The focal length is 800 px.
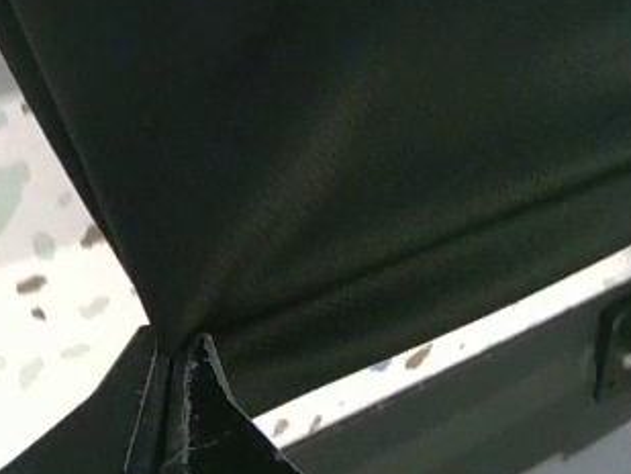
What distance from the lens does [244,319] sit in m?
0.146

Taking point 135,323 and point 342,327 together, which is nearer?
point 342,327

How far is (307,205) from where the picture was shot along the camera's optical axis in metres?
0.155

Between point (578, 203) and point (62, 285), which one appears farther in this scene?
point (62, 285)

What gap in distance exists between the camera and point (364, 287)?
0.162m

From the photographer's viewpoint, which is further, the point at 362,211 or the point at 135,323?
the point at 135,323

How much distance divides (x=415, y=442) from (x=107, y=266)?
0.223m

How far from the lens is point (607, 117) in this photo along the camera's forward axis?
185mm

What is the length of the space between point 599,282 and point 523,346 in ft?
0.196

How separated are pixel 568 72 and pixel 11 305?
18.5cm

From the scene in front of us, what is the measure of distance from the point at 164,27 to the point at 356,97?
42 mm

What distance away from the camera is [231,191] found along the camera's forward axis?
148 millimetres

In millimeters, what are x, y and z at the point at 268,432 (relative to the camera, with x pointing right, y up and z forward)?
(-22, -88, 364)

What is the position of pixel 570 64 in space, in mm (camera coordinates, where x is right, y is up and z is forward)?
(56, 38, 182)

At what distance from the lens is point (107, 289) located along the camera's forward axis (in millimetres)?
278

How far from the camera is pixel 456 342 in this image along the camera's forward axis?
41.7 cm

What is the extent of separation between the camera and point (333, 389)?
14.81 inches
